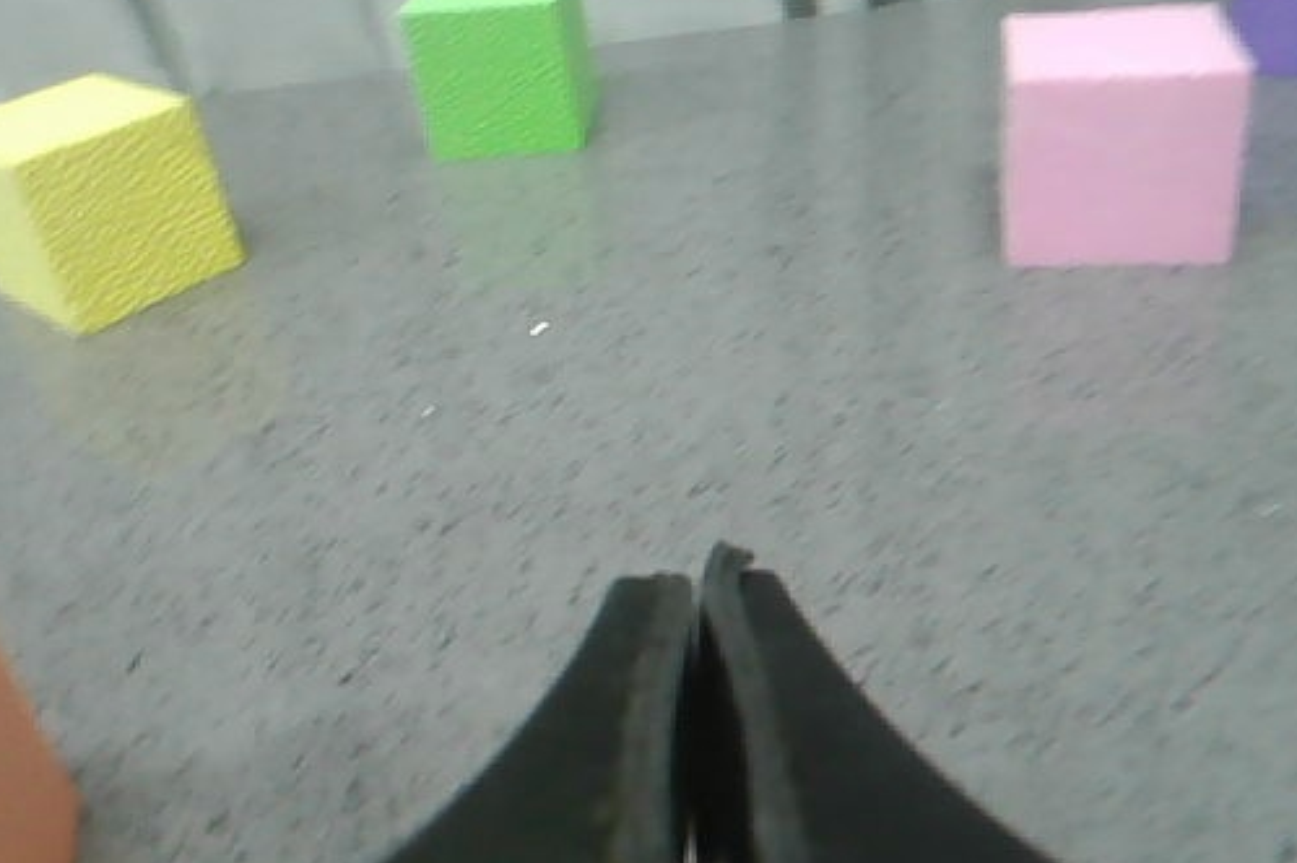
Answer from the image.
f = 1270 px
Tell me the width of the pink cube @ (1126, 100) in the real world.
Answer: approx. 0.063 m
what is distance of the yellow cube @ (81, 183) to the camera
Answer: approx. 0.391 m
